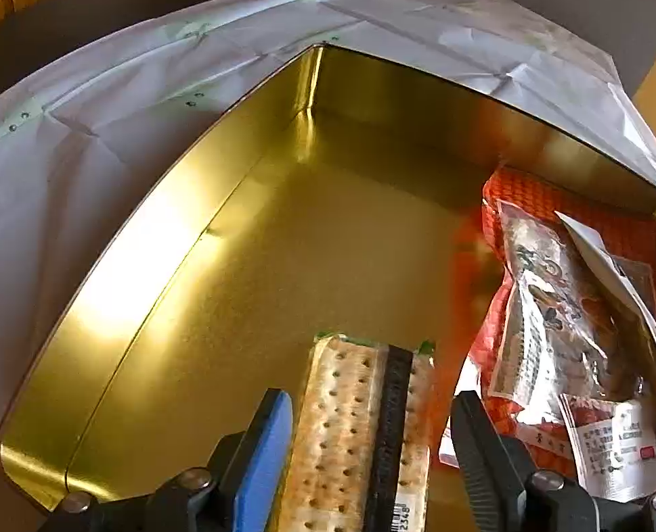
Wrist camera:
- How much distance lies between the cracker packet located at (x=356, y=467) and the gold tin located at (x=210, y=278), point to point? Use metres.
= 0.102
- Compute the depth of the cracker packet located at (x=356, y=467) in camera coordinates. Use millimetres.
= 118
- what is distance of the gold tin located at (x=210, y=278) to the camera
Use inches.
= 7.0
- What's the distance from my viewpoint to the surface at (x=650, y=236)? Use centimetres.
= 22.0
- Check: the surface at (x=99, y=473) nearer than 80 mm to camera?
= No.
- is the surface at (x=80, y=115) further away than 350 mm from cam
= No.
